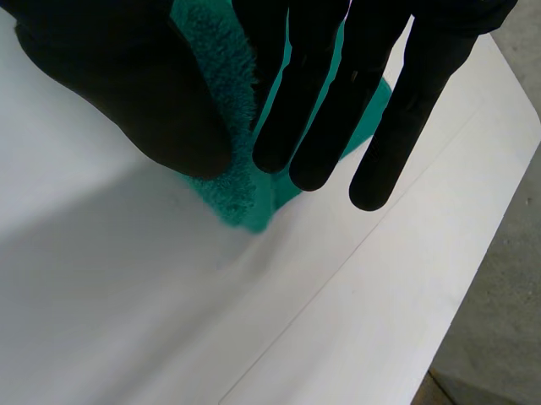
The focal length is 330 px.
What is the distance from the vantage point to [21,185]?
17.5cm

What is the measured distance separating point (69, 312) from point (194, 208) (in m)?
0.090

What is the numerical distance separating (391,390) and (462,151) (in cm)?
30.0

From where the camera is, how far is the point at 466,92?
1.539 feet

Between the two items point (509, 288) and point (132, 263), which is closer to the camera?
point (132, 263)

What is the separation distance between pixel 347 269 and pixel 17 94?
252mm

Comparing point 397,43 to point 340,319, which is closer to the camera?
point 340,319

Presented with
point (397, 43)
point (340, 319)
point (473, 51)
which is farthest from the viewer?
point (473, 51)

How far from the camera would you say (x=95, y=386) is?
0.569 ft

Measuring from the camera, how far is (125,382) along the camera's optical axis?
0.593 feet

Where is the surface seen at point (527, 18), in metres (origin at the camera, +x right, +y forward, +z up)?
(0.425, 0.541, 0.296)

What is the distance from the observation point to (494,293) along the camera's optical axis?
856mm

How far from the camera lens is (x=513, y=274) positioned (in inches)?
31.07

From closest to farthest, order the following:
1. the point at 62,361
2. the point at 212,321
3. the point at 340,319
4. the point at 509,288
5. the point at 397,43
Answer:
1. the point at 62,361
2. the point at 212,321
3. the point at 340,319
4. the point at 397,43
5. the point at 509,288

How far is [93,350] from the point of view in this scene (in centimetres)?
17.6

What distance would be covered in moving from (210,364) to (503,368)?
111.0 cm

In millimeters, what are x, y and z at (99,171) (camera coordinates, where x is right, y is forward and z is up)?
(-99, 194, 16)

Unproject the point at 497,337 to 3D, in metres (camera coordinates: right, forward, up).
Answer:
(0.640, 0.919, -0.386)

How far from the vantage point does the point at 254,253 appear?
0.236m

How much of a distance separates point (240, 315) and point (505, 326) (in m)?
0.965

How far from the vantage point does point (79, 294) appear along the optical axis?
17.8 cm

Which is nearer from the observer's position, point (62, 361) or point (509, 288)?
point (62, 361)

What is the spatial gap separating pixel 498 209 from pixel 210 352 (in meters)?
0.405
